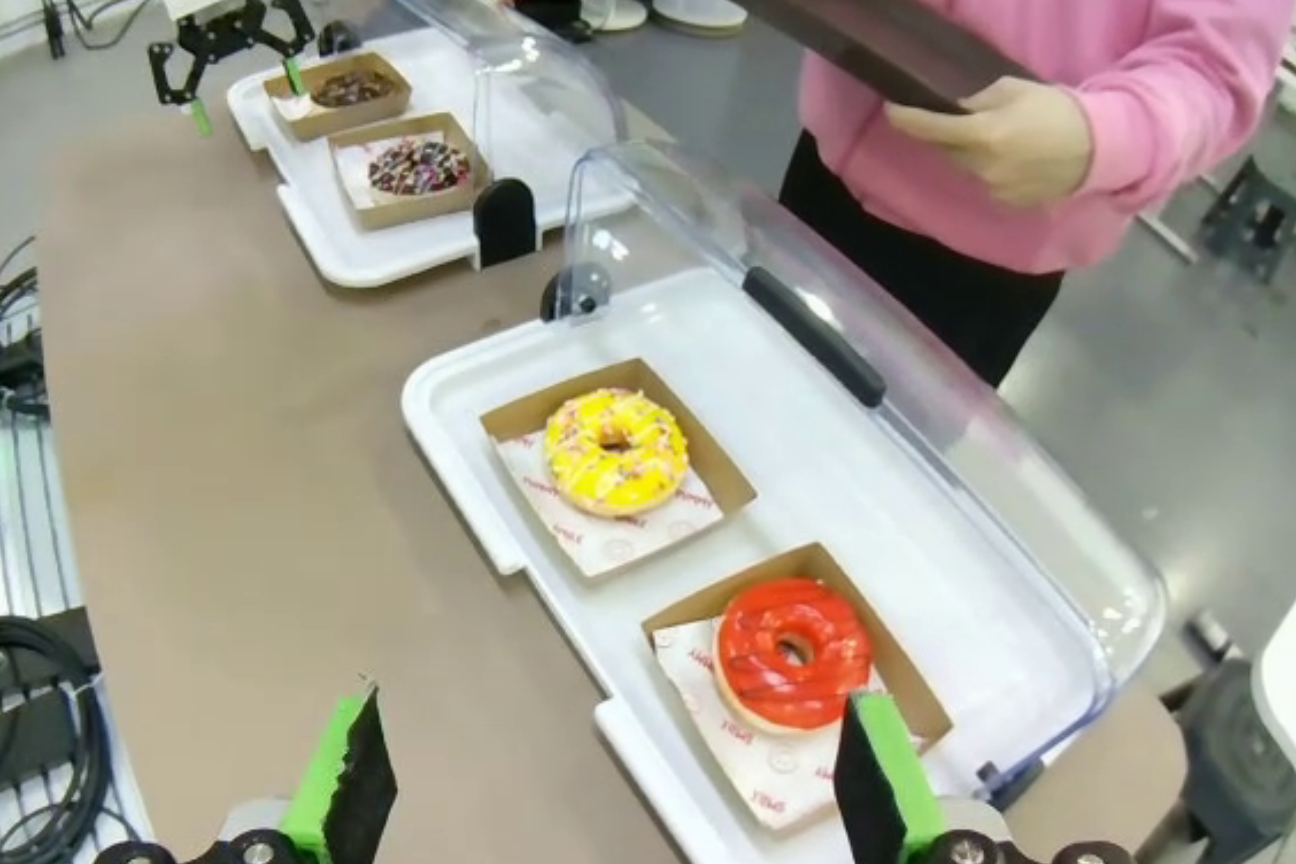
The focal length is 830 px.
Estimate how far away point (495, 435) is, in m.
0.551
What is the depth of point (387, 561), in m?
0.512
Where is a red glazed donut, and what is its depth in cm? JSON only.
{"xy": [791, 639], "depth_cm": 46.1}
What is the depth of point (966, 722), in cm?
46.5
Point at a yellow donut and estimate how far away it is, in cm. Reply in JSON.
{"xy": [612, 444], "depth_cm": 54.2}
